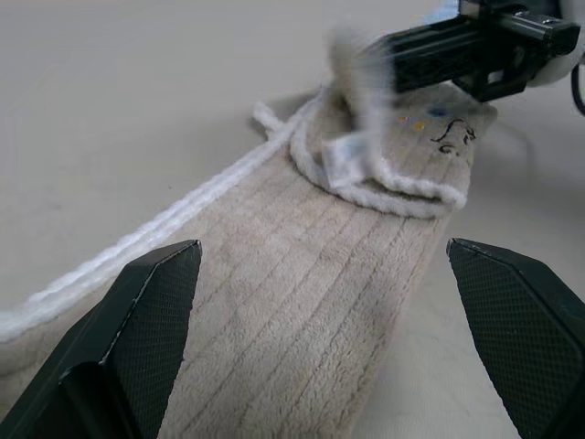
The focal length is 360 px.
point [180, 411] ↔ point [61, 188] distance (inches) ... 5.6
less depth (point [482, 275] vs point [180, 411]) ... point [482, 275]
point [445, 71] rearward offset from point [415, 421] (inches) ... 3.0
sensor-to-point [61, 188] distance (inches) ... 7.5
farther of point [216, 354] and point [146, 294] ... point [216, 354]
point [445, 71] / point [146, 294] distance (inches) ... 7.6
